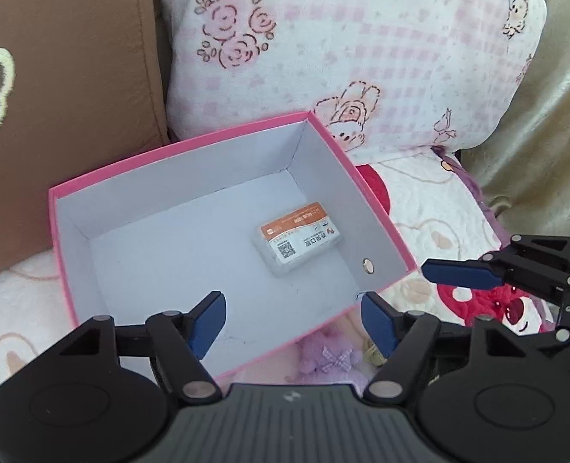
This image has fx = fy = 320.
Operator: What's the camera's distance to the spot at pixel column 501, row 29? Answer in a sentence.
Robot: The estimated depth of the spot at pixel column 501, row 29 from the camera is 31.8 cm.
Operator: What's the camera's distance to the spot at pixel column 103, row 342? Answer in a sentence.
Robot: The estimated depth of the spot at pixel column 103, row 342 from the camera is 7.4 cm.
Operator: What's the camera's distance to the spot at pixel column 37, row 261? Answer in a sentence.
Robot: The estimated depth of the spot at pixel column 37, row 261 from the camera is 29.4 cm.
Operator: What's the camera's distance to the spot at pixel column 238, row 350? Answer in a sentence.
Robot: The estimated depth of the spot at pixel column 238, row 350 from the camera is 31.6 cm.
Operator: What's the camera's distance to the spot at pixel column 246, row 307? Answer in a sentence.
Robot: The estimated depth of the spot at pixel column 246, row 307 from the camera is 33.6 cm.
